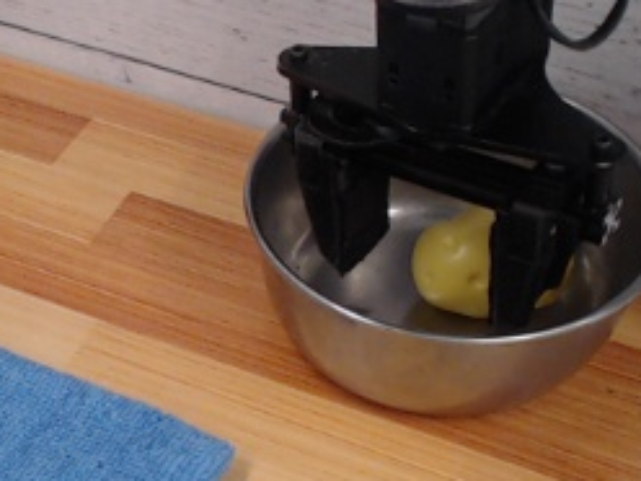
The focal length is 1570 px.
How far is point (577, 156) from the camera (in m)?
0.404
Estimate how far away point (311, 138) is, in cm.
45.0
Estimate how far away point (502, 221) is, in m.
0.421
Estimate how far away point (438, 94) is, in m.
0.411
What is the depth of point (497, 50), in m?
0.409
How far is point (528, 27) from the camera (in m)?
0.420
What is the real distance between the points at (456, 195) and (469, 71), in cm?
4.8
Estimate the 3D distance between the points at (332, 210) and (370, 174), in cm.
1.9
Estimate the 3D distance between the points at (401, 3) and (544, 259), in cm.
8.4
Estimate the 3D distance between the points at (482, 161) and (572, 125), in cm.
3.0
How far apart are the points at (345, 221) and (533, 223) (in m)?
0.068
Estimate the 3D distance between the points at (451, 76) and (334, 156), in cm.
5.1
